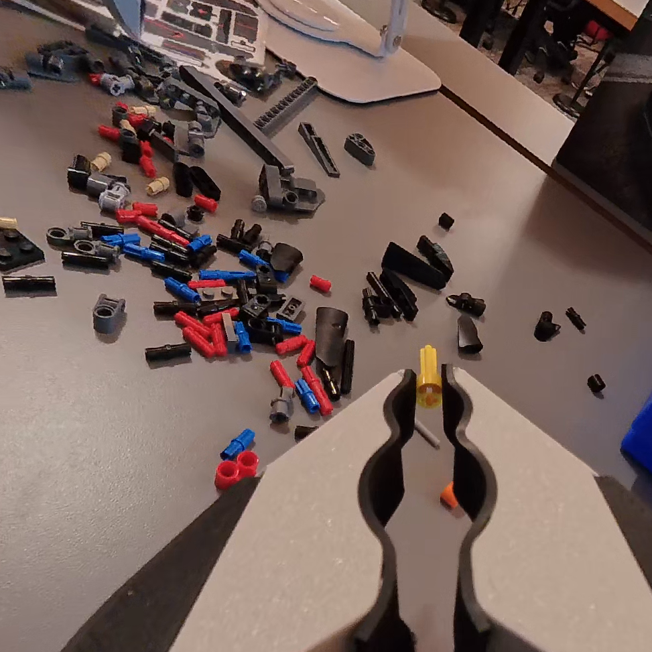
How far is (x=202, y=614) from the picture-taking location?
0.225 feet

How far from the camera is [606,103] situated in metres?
0.474

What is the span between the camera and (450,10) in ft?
13.121

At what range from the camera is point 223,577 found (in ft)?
0.243

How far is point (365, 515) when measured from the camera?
8.2 cm

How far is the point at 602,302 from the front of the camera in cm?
35.9

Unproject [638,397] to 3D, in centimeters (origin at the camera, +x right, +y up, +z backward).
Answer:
(19.0, -4.5, -29.3)

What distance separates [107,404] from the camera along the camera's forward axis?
20.5cm

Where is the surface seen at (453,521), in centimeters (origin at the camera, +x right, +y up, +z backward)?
(5.2, -8.1, -20.0)

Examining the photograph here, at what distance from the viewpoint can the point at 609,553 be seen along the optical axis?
6.8 cm

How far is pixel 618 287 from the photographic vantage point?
0.383 m

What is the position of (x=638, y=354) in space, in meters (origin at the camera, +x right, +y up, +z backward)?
(0.208, -0.021, -0.326)
